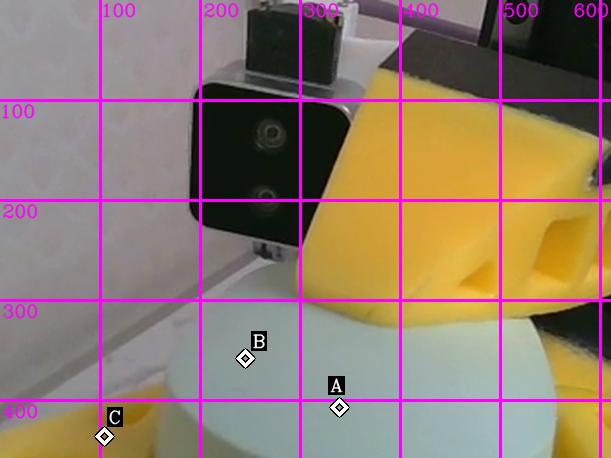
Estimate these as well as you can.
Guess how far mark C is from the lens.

Approximately 8.1 centimetres.

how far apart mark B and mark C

Approximately 2.2 centimetres.

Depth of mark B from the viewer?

Approximately 7.2 centimetres.

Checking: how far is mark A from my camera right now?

Approximately 6.6 centimetres.

